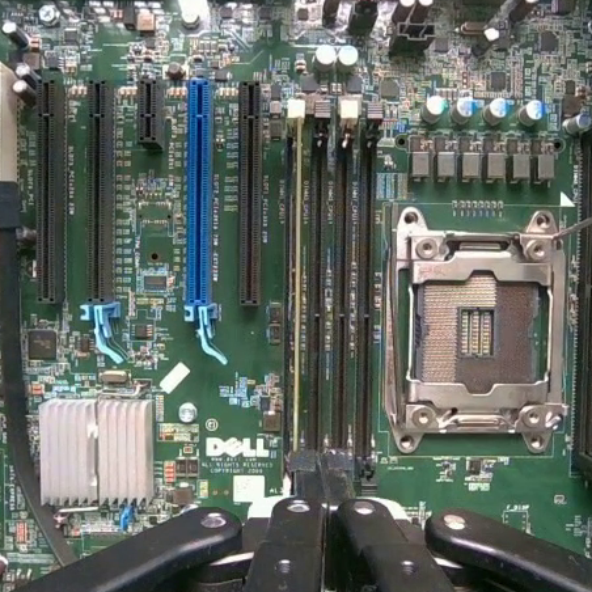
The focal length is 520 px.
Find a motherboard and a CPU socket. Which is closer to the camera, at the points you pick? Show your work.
Motherboard: pixel (297, 194), depth ≈ 19.0 cm
CPU socket: pixel (474, 299), depth ≈ 21.6 cm
Depths: 19.0 < 21.6
Closer to the camera: motherboard
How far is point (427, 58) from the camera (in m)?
0.22
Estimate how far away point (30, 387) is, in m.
0.22
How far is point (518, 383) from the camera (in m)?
0.22
